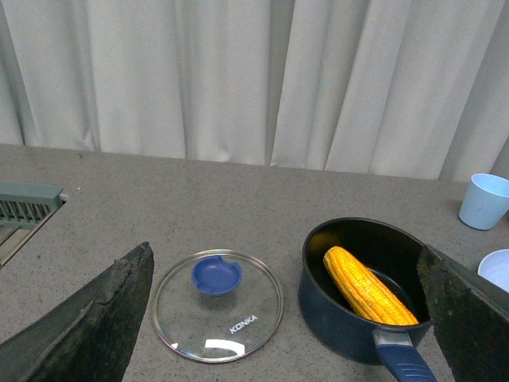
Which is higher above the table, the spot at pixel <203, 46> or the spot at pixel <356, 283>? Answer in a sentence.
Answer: The spot at pixel <203, 46> is higher.
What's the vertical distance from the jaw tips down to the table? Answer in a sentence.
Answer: The drop is 278mm.
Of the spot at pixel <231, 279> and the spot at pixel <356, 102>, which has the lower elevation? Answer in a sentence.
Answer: The spot at pixel <231, 279> is lower.
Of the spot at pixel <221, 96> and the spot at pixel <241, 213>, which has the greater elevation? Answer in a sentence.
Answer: The spot at pixel <221, 96> is higher.
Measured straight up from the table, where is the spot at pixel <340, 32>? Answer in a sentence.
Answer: Its height is 285mm.
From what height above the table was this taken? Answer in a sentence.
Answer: It's 349mm up.
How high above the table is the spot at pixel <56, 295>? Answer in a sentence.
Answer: Its height is 0mm.
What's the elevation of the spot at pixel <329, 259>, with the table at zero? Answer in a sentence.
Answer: Its height is 45mm.
